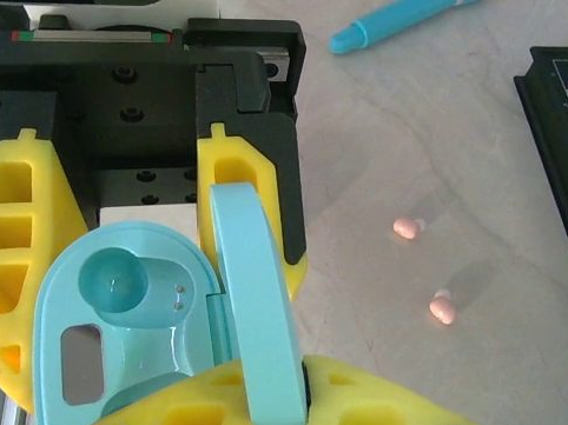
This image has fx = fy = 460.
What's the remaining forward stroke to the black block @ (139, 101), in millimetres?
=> The black block @ (139, 101): 62 millimetres.
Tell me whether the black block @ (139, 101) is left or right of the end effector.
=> Left, I think.
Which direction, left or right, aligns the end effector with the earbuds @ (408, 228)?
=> From what I can see, right.
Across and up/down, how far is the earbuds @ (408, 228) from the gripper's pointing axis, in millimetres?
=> In the end effector's frame, pointing the fingers straight at the earbuds @ (408, 228) calls for a shift of 110 millimetres right and 117 millimetres down.
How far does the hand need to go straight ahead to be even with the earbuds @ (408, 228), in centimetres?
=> Something like 27.8 centimetres.
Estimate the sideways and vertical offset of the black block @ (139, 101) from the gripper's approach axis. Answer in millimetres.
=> It's 40 millimetres left and 42 millimetres up in the gripper's frame.
